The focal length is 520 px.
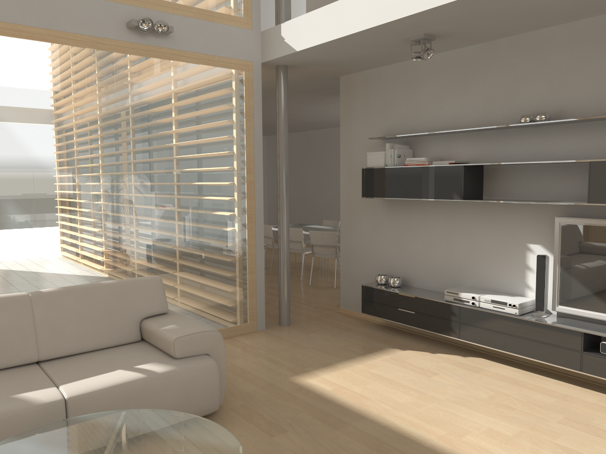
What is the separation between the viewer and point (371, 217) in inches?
223

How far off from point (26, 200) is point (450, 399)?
344 cm

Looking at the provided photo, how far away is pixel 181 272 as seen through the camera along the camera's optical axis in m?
4.81

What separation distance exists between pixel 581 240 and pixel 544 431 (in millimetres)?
1459

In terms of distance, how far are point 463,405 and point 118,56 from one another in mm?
3783

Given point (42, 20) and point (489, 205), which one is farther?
point (489, 205)

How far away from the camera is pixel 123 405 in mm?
2923

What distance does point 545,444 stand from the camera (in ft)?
9.95

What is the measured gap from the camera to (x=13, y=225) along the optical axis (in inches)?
155

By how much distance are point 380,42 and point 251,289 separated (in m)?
2.64

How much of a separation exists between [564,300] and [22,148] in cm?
426

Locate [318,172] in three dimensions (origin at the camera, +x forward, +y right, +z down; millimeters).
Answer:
(12172, 364, -1256)

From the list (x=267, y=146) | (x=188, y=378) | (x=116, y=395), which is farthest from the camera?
(x=267, y=146)

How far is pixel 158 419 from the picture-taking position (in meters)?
2.58

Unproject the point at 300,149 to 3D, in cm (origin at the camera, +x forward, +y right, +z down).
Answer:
(1265, -6, -186)

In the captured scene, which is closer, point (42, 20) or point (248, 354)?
point (42, 20)

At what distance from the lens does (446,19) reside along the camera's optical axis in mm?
3829

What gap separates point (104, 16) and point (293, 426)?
3.47 meters

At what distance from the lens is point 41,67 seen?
3985mm

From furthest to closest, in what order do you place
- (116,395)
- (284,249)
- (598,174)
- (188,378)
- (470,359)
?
(284,249), (470,359), (598,174), (188,378), (116,395)

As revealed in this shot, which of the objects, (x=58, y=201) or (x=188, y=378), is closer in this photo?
(x=188, y=378)

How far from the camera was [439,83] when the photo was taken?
4.88 m

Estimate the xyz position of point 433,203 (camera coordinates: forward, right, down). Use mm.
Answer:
(5018, 1248, -229)
